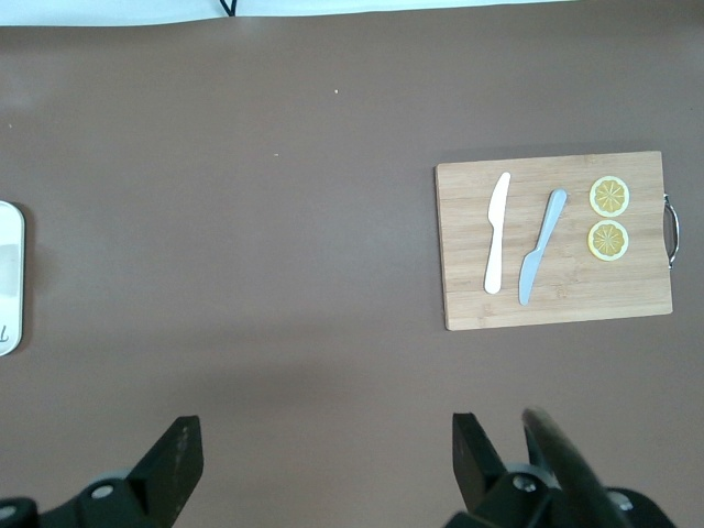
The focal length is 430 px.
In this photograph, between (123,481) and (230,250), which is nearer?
(123,481)

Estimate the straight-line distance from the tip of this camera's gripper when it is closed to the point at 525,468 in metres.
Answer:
0.08

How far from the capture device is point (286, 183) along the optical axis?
2.009 feet

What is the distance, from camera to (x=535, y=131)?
0.62m

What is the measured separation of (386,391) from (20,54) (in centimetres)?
71.6

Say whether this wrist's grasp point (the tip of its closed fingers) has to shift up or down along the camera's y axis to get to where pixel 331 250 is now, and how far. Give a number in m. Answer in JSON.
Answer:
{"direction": "up", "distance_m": 0.082}

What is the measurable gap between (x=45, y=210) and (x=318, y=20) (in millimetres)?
481

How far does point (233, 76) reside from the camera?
614mm

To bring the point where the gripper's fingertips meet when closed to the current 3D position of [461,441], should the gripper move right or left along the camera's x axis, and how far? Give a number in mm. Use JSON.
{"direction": "right", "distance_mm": 45}

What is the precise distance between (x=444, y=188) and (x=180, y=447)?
53.3 cm

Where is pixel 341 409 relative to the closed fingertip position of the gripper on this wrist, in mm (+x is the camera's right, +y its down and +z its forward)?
(-8, 146, 444)

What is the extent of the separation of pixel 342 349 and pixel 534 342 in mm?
277

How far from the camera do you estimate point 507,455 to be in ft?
2.00

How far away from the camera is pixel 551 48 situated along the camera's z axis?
0.62 metres

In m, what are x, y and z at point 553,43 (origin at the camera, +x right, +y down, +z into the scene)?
(0.294, -0.328, 0.623)

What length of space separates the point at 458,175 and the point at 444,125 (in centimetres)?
7.8

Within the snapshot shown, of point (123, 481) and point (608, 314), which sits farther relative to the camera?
point (608, 314)

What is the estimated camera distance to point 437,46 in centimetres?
62.0

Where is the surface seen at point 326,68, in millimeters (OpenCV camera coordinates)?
(-42, -287, 616)

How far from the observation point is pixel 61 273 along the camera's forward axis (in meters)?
0.60

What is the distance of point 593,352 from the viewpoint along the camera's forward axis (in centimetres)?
61.6

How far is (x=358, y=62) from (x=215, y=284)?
0.38 m

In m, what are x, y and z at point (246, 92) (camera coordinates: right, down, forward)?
(-0.156, -0.250, 0.614)

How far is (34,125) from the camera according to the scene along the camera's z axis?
608 mm
